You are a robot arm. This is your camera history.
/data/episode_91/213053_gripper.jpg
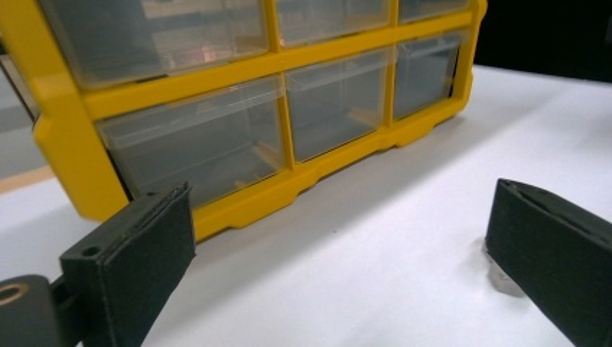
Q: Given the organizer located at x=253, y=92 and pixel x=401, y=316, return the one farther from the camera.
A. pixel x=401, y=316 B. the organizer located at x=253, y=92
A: B
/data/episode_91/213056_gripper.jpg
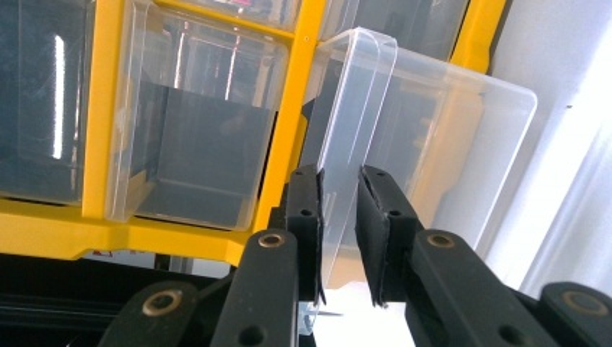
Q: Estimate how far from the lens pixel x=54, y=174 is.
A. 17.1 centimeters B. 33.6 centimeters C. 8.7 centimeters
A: A
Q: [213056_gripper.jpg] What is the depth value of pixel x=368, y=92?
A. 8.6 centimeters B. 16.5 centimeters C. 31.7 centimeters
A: A
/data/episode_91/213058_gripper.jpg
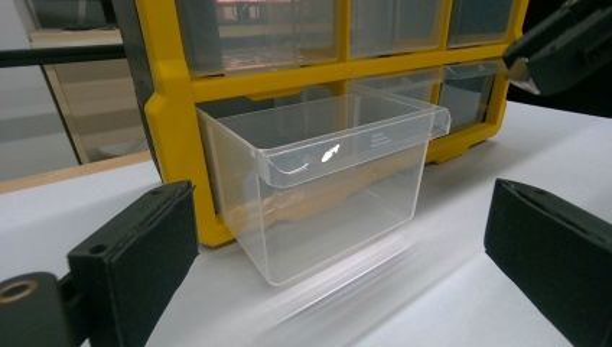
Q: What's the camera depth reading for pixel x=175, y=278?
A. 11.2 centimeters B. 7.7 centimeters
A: B
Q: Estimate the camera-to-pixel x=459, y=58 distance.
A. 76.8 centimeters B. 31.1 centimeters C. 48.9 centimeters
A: B
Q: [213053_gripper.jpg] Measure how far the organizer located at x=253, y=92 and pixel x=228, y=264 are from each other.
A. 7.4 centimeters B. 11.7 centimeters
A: B
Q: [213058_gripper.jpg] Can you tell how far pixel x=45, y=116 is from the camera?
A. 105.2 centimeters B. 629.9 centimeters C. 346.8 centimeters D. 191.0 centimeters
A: A
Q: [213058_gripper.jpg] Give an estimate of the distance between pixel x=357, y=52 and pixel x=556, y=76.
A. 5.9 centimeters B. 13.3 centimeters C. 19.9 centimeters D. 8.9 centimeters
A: B
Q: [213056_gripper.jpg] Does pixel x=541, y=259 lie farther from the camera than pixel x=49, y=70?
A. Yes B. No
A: B
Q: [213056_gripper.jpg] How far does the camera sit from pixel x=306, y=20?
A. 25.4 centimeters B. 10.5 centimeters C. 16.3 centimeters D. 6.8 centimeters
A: C
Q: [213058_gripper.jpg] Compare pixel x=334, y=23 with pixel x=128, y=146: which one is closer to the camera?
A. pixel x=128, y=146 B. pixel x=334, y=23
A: B
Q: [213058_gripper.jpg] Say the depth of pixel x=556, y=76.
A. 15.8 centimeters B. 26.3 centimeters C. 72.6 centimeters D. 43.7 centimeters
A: A
